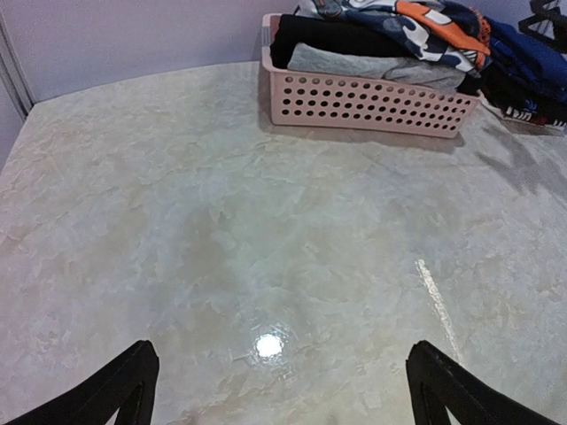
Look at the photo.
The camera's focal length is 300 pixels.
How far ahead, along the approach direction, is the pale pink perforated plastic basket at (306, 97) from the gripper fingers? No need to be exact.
I'd say 29 centimetres.
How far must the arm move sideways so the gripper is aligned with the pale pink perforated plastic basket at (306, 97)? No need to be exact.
For the pale pink perforated plastic basket at (306, 97): 3 centimetres right.
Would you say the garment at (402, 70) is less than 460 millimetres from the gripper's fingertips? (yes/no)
yes
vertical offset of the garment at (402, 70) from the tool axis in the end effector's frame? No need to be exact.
The gripper's vertical error to the garment at (402, 70), expressed in its own frame, is 10 centimetres up.
